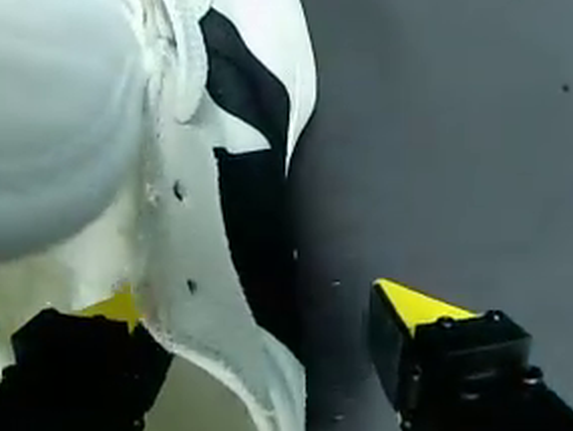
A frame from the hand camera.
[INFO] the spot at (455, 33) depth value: 0.165 m.
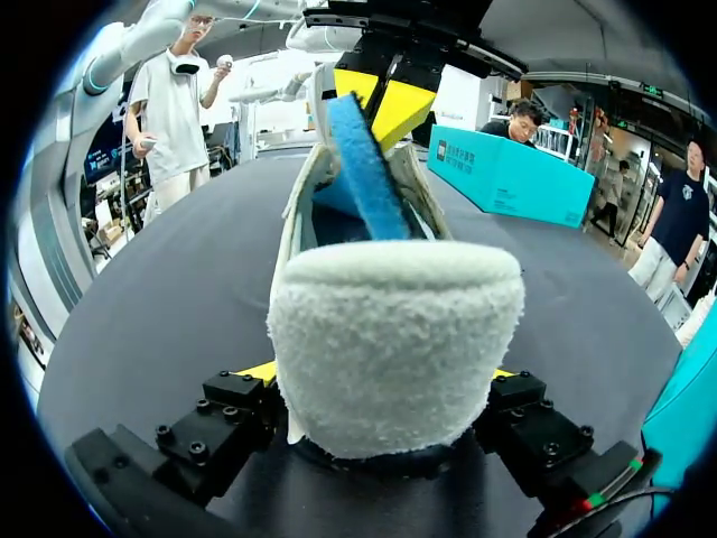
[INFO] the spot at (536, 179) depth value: 0.334 m.
